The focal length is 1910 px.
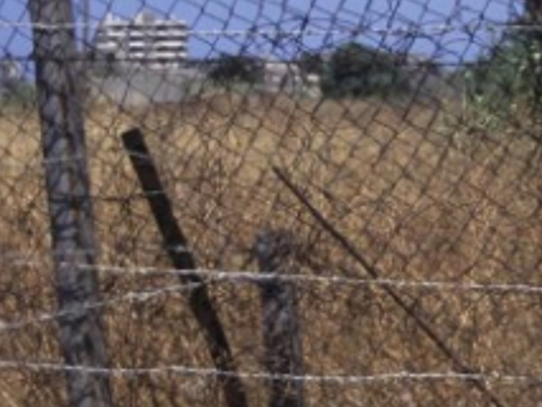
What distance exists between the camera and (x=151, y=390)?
4508 millimetres

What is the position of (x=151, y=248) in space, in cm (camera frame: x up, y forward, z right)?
(-10, 454, -28)

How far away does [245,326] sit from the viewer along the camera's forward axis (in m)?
4.55

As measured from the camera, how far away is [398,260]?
4.34 meters

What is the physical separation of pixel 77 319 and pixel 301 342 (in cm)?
49

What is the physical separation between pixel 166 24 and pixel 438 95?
2.00 feet

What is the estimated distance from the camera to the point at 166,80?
427 cm

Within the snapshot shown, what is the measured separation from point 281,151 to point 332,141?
0.39ft

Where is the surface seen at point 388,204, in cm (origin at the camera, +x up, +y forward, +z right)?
(0, 432, 26)

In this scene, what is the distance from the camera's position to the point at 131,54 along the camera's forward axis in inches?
166

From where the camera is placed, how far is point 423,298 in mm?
4430

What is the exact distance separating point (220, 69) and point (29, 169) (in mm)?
488

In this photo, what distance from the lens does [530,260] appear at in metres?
4.23

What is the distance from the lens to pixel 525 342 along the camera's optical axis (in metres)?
4.22

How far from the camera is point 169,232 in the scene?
427 cm

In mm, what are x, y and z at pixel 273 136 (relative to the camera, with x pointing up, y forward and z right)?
(154, 4375, 6)

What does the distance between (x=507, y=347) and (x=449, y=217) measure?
321mm

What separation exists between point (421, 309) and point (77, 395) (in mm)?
805
